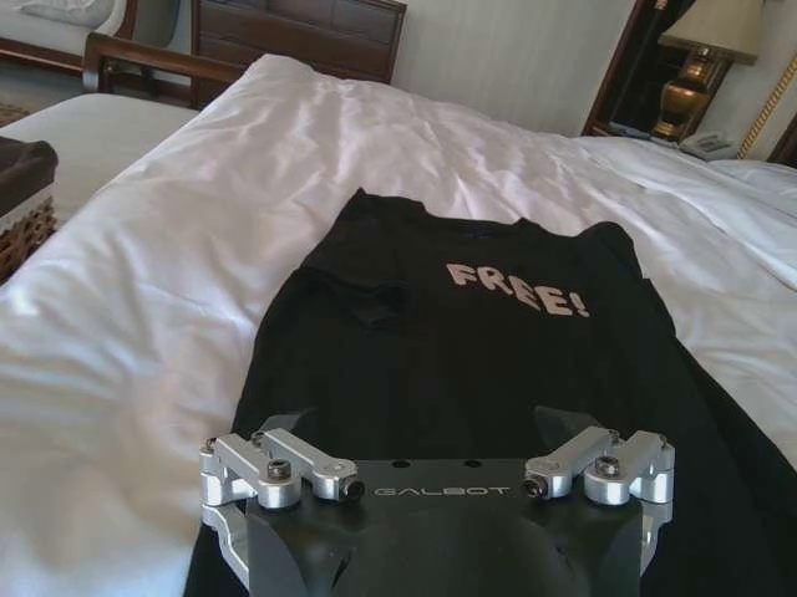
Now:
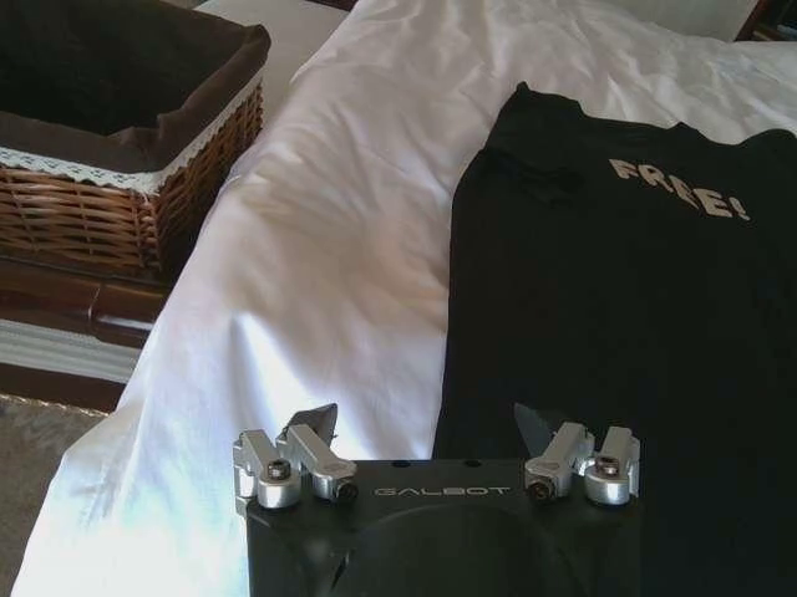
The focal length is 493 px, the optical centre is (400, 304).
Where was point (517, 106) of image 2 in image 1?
[351, 213]
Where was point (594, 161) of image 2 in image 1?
[430, 267]
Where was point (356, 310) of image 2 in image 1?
[40, 545]
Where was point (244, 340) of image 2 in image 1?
out of view
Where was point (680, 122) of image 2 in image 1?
[522, 217]
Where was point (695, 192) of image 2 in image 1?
[536, 290]
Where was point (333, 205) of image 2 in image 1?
[78, 366]
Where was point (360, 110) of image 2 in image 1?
[148, 236]
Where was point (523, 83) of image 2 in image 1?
[360, 189]
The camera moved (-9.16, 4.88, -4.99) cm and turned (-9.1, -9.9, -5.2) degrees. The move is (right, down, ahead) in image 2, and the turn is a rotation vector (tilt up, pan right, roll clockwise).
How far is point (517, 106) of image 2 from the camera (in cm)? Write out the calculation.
Match in image 1: (351, 213)
Lens distortion: small
Corrected for the turn = (351, 213) rotated by (9.1, 9.9, 5.2) degrees = (449, 129)
Shift in x = 449 - 517 = -68 px
Pixels from centre = 449 - 400 = 49 px
Depth = (focal length · move right - pixels from centre · move ahead) / shift = (493 · (-9.16) - 49 · (-4.99)) / (-68) = (-4515.88 - (-244.51)) / (-68) = -4271.37 / (-68) = 62.8 cm
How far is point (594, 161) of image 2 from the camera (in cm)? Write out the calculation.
Match in image 1: (430, 267)
Lens distortion: small
Corrected for the turn = (430, 267) rotated by (9.1, 9.9, 5.2) degrees = (526, 191)
Shift in x = 526 - 594 = -68 px
Pixels from centre = 526 - 400 = 126 px
Depth = (focal length · move right - pixels from centre · move ahead) / shift = (493 · (-9.16) - 126 · (-4.99)) / (-68) = (-4515.88 - (-628.74)) / (-68) = -3887.14 / (-68) = 57.2 cm
